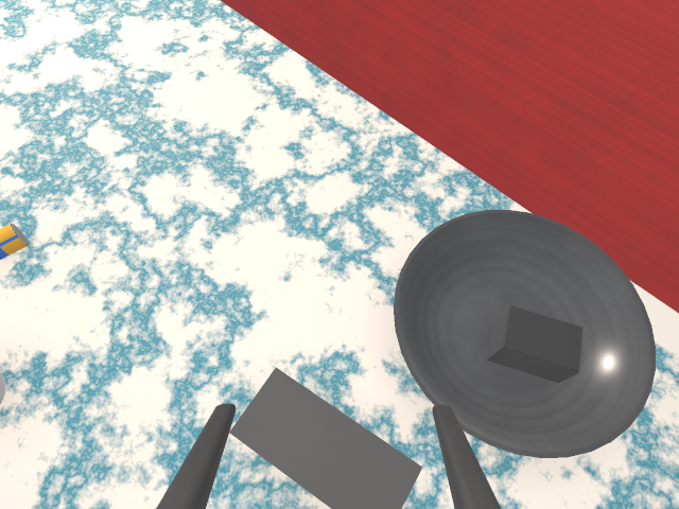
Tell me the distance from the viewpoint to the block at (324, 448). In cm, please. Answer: 24.6cm
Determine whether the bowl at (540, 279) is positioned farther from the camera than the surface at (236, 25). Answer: no
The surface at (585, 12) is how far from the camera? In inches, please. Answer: 14.0in
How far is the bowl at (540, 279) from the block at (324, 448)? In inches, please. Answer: 8.7in
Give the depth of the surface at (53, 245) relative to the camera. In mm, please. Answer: 375mm
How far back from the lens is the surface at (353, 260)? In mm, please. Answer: 375mm
